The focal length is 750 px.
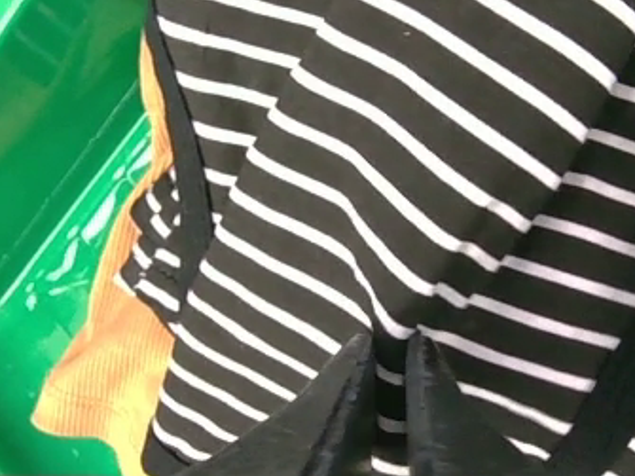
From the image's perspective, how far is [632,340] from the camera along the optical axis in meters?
0.132

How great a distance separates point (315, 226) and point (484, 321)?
0.037 metres

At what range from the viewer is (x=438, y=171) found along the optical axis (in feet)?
0.392

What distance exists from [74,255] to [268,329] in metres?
0.124

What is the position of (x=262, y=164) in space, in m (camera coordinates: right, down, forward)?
(-0.010, -0.014, 0.142)

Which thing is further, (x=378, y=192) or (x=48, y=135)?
(x=48, y=135)

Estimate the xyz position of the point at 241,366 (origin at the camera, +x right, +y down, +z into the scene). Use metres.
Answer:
(-0.015, 0.026, 0.155)

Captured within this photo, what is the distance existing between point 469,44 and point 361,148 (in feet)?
0.084

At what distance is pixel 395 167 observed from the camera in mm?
124

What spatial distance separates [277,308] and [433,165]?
0.045 meters

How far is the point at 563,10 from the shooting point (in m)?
0.109

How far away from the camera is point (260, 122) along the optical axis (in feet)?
0.482

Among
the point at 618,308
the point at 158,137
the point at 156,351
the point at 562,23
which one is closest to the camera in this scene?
the point at 562,23

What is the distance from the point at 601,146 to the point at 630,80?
12 millimetres

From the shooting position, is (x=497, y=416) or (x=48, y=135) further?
(x=48, y=135)

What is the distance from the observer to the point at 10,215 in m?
0.233

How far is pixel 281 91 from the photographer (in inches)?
5.37

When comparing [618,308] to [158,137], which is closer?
[618,308]

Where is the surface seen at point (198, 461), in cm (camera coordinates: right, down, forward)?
(-2.6, 5.0, 16.9)

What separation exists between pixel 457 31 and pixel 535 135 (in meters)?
0.020

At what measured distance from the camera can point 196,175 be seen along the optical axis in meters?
0.158

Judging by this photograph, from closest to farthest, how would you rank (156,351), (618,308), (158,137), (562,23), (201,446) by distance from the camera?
(562,23), (618,308), (201,446), (158,137), (156,351)

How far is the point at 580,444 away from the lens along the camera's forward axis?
0.449 ft
